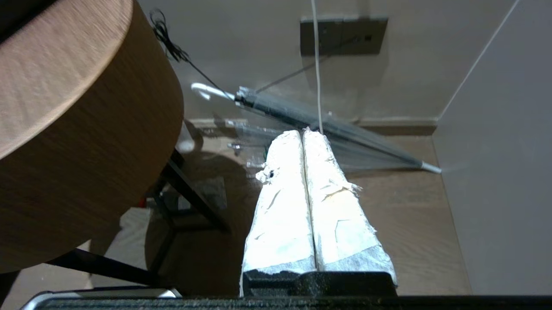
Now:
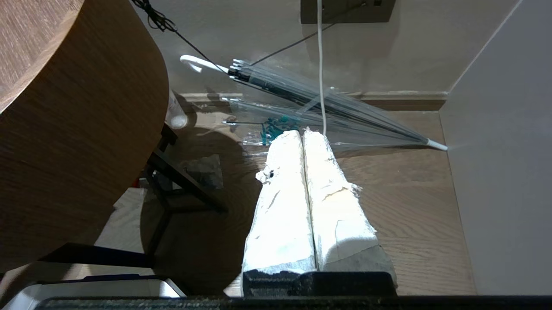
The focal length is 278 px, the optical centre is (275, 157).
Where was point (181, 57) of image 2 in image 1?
[192, 86]
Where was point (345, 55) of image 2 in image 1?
[341, 84]
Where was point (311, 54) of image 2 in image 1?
[310, 83]
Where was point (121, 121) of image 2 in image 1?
[145, 131]
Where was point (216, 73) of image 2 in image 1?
[223, 100]
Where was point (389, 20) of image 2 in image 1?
[379, 52]
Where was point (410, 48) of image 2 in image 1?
[400, 78]
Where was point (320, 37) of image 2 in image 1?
[318, 68]
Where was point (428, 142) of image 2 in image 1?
[423, 165]
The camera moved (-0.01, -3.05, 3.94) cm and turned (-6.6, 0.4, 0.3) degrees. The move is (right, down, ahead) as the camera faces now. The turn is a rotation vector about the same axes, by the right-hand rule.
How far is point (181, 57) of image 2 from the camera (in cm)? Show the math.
In image 1: (192, 86)
Lens distortion: small
Without the rotation = (192, 86) rotated by (6.6, -0.4, -0.3) degrees = (186, 51)
Parallax in y = 51 - 57 = -6 px, too small to triangulate
Depth ~ 67.2 cm
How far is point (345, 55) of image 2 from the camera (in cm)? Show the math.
In image 1: (341, 84)
Lens distortion: small
Without the rotation = (341, 84) rotated by (6.6, -0.4, -0.3) degrees = (341, 48)
Parallax in y = 48 - 55 = -7 px, too small to triangulate
Depth ~ 64.6 cm
